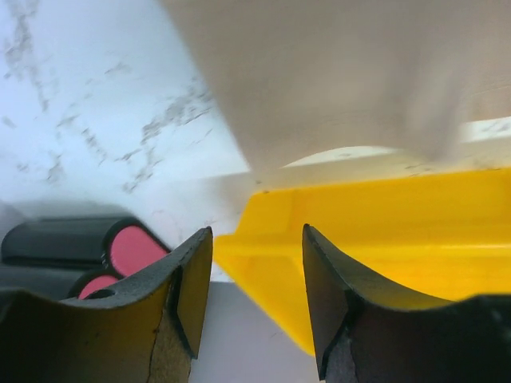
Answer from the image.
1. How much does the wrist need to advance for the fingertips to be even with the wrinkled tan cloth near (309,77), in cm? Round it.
7 cm forward.
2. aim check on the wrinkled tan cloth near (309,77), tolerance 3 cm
nope
